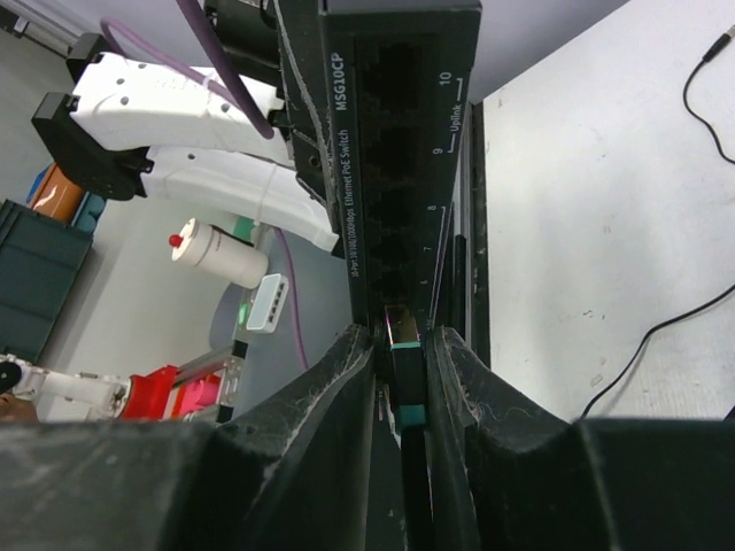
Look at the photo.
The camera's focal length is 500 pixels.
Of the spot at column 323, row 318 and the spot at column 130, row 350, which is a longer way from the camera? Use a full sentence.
Between the spot at column 130, row 350 and the spot at column 323, row 318, the one that lies farther from the camera is the spot at column 130, row 350.
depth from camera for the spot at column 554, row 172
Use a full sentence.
The z-distance from the camera to the spot at column 554, row 172 is 0.53 meters.
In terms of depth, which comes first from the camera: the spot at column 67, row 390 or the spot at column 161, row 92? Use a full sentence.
Measured from the camera, the closer of the spot at column 67, row 390 and the spot at column 161, row 92 is the spot at column 161, row 92.
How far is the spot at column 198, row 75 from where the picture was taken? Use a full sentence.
Measured from the camera, the spot at column 198, row 75 is 0.39 meters away.
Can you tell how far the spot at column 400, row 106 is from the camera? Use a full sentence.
The scene depth at the spot at column 400, row 106 is 0.09 meters.
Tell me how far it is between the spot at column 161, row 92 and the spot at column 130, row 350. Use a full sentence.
The spot at column 161, row 92 and the spot at column 130, row 350 sit about 2.14 meters from each other.
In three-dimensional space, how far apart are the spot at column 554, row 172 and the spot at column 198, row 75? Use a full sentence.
The Euclidean distance from the spot at column 554, row 172 to the spot at column 198, row 75 measures 0.36 meters.
